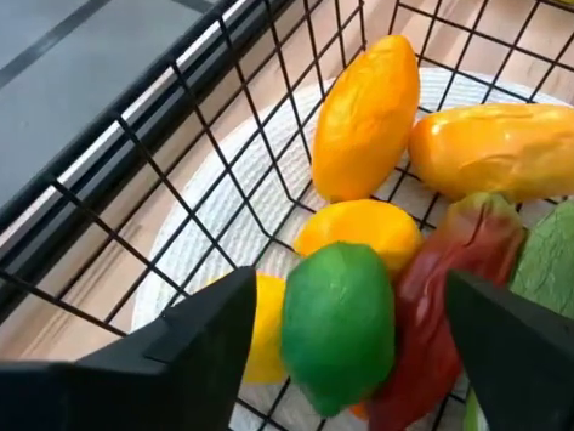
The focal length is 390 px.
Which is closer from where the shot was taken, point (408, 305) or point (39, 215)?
point (408, 305)

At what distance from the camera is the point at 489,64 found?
0.934 ft

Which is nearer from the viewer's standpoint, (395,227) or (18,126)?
(395,227)

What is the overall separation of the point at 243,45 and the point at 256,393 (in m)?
0.247

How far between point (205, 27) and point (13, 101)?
1.582 meters

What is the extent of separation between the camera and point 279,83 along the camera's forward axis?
29.4 cm

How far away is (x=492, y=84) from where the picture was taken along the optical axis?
0.826 ft

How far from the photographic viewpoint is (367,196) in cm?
22.9

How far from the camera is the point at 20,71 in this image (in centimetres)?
148.1

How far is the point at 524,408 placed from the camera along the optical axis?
6.9 centimetres

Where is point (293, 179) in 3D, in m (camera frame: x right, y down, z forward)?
(0.005, -0.024, 0.255)

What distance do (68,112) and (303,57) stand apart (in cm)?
133.3

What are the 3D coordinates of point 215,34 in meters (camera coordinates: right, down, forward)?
(-0.054, -0.138, 0.305)

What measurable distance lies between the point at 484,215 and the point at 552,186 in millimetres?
58

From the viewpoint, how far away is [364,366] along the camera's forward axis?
149 millimetres

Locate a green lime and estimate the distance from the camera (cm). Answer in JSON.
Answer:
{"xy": [339, 323], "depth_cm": 14.9}

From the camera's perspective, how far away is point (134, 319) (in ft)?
0.734

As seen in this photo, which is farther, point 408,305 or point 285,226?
point 285,226
